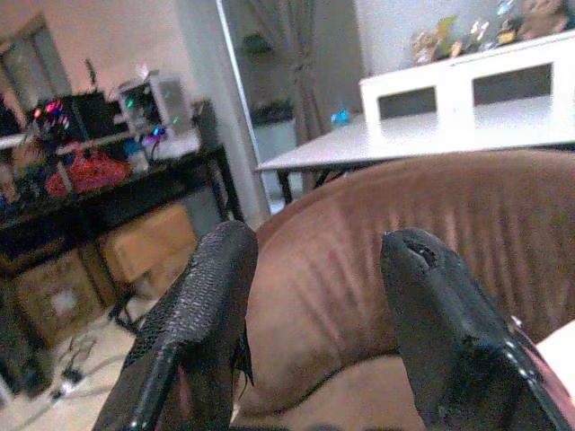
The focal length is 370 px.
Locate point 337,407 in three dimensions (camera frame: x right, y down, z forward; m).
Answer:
(0.083, 0.347, 0.650)

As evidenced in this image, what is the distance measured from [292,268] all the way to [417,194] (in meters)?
0.289

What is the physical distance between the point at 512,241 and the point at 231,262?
2.237 feet

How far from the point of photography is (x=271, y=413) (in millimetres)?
671

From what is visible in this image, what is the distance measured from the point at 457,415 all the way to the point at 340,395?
68.4cm

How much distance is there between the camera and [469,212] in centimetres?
67.4

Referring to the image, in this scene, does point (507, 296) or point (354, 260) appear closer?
point (507, 296)

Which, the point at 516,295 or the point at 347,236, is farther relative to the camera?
the point at 347,236

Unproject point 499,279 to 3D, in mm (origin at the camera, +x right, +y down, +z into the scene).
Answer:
(366, 116, 638)

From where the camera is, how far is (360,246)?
0.738 meters

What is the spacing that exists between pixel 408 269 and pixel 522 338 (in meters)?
0.024

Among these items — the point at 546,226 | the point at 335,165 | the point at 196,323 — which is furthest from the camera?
the point at 335,165

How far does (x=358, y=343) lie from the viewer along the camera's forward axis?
0.745 meters

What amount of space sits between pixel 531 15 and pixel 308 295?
1436 millimetres

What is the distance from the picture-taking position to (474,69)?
1.271 meters

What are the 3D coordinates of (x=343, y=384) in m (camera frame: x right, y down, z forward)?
(0.102, 0.331, 0.703)

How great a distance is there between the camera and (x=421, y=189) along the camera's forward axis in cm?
72.7

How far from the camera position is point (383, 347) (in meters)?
0.749

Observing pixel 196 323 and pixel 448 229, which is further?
pixel 448 229

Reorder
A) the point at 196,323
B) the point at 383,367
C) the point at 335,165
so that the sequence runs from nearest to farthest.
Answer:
the point at 196,323 < the point at 383,367 < the point at 335,165

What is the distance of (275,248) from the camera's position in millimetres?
719

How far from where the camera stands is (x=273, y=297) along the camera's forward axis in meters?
0.678

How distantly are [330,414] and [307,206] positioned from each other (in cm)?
39.9
